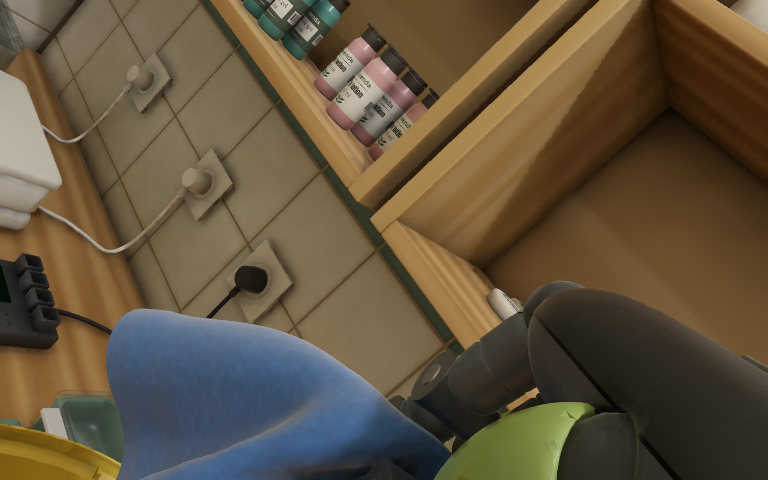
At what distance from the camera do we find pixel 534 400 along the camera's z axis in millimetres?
151

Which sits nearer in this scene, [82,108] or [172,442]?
[172,442]

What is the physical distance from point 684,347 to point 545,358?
0.027 meters

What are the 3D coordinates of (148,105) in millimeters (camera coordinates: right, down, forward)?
(-405, -231, 1029)

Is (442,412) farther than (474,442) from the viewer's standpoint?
Yes

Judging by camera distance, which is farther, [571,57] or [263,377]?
[571,57]

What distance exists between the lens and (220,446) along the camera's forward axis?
172mm

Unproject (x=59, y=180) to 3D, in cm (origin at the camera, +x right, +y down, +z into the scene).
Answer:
(-42.9, -7.9, 79.1)

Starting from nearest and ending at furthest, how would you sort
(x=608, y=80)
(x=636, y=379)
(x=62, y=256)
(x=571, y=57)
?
1. (x=636, y=379)
2. (x=571, y=57)
3. (x=608, y=80)
4. (x=62, y=256)

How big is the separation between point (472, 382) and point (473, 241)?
1.482 ft

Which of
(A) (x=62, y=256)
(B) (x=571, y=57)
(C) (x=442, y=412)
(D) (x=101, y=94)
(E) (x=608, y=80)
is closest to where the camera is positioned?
(C) (x=442, y=412)

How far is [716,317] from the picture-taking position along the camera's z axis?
21.26 inches

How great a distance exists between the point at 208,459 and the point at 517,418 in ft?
0.289

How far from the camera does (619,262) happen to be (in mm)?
591

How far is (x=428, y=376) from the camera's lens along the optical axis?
0.525 feet

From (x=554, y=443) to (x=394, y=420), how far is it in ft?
0.219

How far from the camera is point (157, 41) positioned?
1072 mm

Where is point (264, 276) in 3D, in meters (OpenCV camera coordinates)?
(-0.160, 0.049, 0.799)

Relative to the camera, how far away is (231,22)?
641mm

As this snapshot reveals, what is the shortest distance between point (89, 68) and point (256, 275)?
665 mm

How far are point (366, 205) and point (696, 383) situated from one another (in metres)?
0.442

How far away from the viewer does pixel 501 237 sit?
2.039ft

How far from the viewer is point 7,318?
664mm
